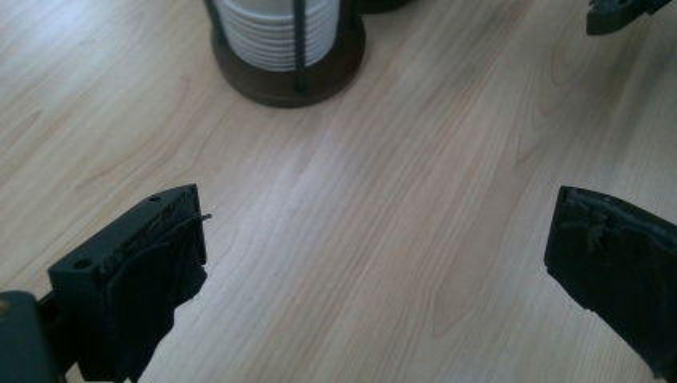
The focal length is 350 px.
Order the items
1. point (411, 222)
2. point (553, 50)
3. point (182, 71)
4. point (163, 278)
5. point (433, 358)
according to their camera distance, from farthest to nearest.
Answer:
point (553, 50) → point (182, 71) → point (411, 222) → point (433, 358) → point (163, 278)

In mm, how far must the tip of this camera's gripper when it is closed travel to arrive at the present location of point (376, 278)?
100

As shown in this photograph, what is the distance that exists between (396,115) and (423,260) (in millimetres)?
100

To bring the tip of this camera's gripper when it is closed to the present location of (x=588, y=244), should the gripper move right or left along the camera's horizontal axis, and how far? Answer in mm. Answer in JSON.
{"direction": "right", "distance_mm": 41}

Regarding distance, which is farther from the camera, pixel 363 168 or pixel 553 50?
pixel 553 50

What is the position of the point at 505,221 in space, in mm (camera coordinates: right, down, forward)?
(106, 19, 220)

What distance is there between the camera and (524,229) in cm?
21.9

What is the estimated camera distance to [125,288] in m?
0.063

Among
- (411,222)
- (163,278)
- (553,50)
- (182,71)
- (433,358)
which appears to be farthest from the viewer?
(553,50)

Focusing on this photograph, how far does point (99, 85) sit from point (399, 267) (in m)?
0.230

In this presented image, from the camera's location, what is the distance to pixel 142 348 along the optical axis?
0.067m

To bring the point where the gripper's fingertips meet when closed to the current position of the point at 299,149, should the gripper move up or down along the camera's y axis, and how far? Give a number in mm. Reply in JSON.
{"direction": "up", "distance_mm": 35}

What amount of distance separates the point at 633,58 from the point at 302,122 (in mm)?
264

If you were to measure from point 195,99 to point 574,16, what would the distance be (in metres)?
0.303

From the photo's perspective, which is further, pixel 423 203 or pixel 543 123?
pixel 543 123

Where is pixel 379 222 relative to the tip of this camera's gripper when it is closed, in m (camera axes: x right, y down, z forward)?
(0.015, 0.012, 0.101)

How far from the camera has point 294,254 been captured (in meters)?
0.204

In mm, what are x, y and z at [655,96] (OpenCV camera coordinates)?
(239, -72, 260)

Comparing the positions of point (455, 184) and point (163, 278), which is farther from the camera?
point (455, 184)

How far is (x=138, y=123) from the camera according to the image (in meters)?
0.224

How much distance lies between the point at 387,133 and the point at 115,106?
0.181m

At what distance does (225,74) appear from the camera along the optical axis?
9.02 inches

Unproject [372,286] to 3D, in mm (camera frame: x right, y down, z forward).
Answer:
(20, 55, 201)

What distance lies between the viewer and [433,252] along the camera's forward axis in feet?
0.690

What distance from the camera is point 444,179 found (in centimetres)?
22.6

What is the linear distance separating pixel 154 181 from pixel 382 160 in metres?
0.144

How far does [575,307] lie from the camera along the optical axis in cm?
20.6
